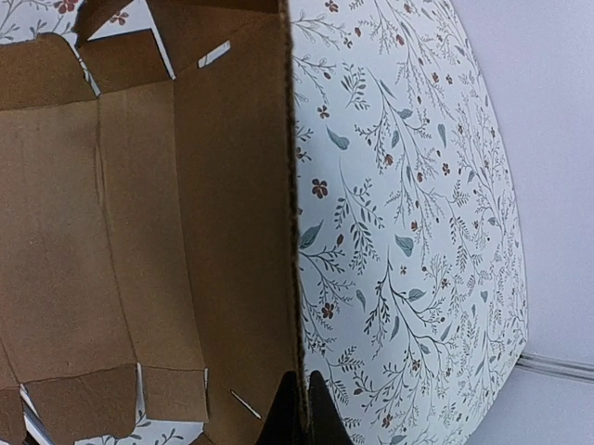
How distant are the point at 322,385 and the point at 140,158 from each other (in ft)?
0.515

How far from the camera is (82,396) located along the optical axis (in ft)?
0.477

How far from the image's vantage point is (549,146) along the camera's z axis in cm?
41.5

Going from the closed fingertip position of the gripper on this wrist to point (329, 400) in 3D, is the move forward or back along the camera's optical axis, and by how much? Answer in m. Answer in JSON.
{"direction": "back", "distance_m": 0.019}

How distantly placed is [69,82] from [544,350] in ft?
2.980

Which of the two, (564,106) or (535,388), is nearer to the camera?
(564,106)

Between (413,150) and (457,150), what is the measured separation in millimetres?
104

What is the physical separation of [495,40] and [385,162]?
370 millimetres

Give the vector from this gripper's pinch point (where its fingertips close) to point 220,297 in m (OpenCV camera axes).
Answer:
(-0.037, -0.017, 0.048)

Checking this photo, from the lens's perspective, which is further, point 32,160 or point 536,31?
point 536,31

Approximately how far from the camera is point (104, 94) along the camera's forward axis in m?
0.157

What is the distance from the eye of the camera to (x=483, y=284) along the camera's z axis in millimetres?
421

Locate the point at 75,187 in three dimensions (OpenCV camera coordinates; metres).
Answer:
(-0.130, -0.019, 0.153)

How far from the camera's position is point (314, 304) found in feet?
0.845

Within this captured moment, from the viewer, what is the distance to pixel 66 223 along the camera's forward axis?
0.151 m

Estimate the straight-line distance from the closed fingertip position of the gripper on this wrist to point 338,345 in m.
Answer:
0.190

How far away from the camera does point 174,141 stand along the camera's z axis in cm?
17.4

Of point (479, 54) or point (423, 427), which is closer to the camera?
point (423, 427)

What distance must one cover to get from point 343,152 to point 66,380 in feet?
0.920

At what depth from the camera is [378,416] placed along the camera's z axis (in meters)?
0.300

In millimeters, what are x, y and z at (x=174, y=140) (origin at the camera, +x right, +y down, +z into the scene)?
(-73, -47, 173)

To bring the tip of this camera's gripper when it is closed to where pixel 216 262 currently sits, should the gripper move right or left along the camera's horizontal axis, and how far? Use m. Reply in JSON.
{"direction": "left", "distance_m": 0.038}

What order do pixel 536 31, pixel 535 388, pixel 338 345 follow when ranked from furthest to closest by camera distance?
pixel 535 388
pixel 536 31
pixel 338 345

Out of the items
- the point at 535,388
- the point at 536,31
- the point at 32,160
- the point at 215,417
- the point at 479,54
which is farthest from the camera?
the point at 535,388

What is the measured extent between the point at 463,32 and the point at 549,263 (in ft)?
1.535

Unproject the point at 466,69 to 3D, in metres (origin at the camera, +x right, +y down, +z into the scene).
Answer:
(0.271, -0.243, 0.422)

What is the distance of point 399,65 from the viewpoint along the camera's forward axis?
0.327m
